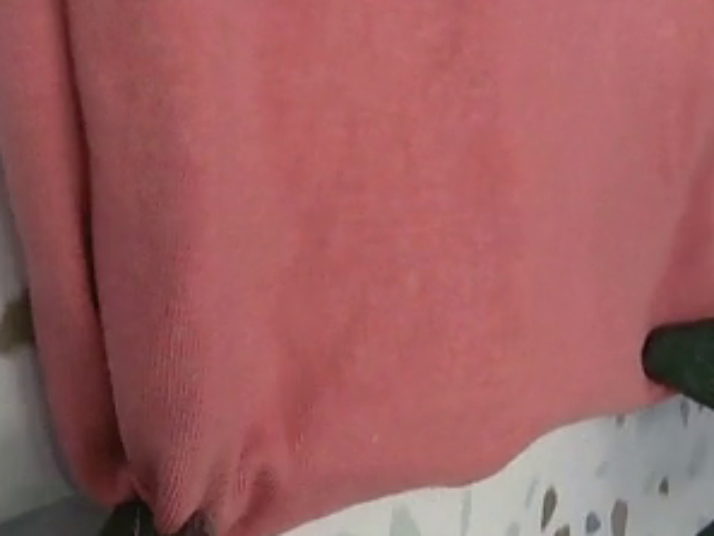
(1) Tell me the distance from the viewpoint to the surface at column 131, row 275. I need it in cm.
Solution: approximately 13.5 centimeters
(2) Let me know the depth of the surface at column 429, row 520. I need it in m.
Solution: approximately 0.228 meters
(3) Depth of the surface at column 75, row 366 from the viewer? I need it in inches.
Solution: approximately 5.3 inches
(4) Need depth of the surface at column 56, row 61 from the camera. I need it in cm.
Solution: approximately 13.0 centimeters
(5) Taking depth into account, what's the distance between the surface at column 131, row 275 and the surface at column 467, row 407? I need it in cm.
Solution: approximately 9.6 centimeters
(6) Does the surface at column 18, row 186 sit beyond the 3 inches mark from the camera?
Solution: yep
